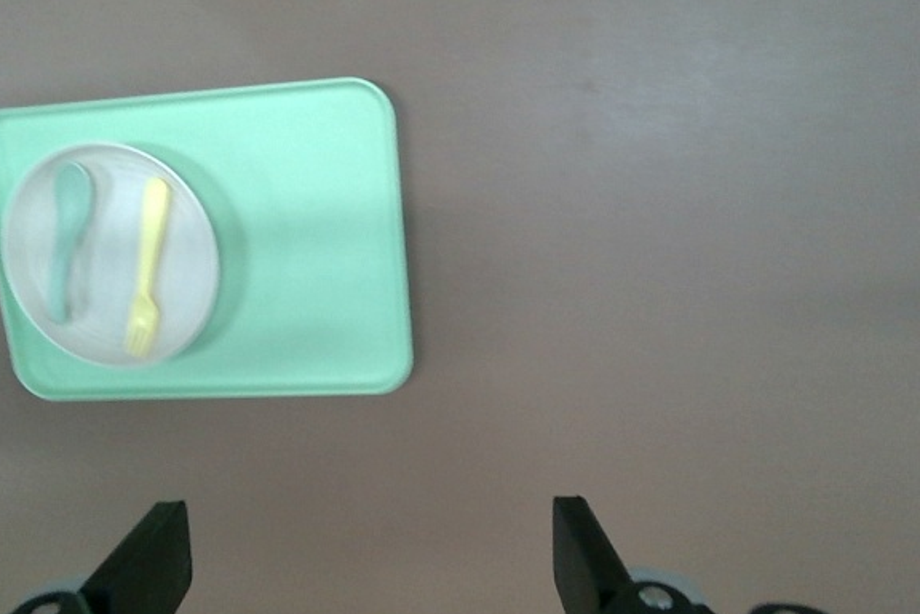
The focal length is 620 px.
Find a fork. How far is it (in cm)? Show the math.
Pixel: (144, 315)
Endpoints: (139, 357), (161, 179)
Size in the image = sqrt((161 - 139)**2 + (357 - 179)**2) = 179 px
Physical size ~ 16.1 cm
Depth = focal length * physical size / size in the image = 620 * 16.1 / 179 = 55.8 cm
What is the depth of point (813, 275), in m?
0.485
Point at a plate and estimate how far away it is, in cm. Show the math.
Pixel: (106, 259)
Endpoints: (110, 144), (110, 365)
Size in the image = 365 - 144 = 221 px
Physical size ~ 19.7 cm
Depth = focal length * physical size / size in the image = 620 * 19.7 / 221 = 55.3 cm
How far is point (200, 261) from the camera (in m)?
0.543
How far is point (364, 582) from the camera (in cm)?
59.1
